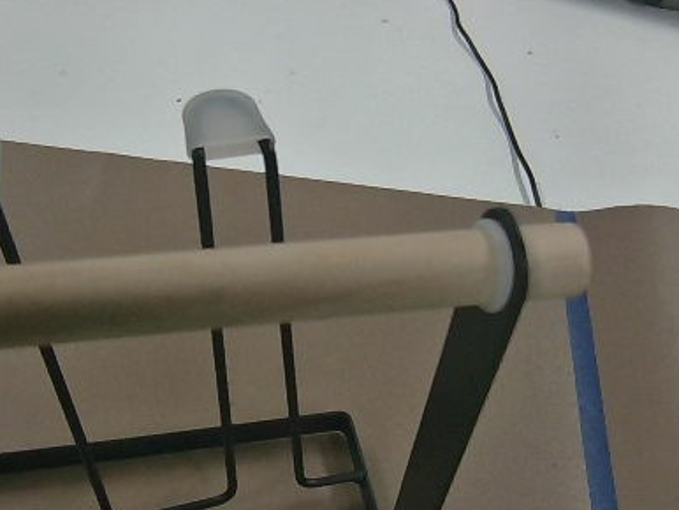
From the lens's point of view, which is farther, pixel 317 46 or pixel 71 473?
pixel 317 46

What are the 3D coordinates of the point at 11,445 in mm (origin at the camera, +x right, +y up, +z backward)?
(-124, -72, -301)

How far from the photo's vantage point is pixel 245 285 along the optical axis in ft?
0.450

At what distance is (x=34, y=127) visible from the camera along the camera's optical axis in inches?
22.69

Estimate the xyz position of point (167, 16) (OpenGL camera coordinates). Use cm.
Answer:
(-14.3, 19.8, -68.3)

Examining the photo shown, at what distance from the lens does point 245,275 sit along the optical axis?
0.137 meters

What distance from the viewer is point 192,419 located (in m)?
0.316

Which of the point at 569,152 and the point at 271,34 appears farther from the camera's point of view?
the point at 271,34

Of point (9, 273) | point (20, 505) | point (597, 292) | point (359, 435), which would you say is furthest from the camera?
point (597, 292)

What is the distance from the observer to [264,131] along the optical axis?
196mm

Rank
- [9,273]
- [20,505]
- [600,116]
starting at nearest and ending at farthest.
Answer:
[9,273] → [20,505] → [600,116]

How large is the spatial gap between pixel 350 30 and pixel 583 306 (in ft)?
1.290

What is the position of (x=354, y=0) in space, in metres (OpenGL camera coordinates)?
(0.012, 0.221, -0.723)

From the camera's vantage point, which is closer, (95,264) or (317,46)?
(95,264)

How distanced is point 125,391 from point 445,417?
17.1cm

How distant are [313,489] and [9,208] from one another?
20.0 centimetres

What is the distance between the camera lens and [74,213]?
1.255 ft

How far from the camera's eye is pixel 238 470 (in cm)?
30.3

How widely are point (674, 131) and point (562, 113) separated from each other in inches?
3.36

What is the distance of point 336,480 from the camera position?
0.960 ft

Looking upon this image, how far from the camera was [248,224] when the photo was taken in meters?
0.389

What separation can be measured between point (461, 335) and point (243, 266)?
56mm

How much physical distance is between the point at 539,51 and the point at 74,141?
38.3 cm
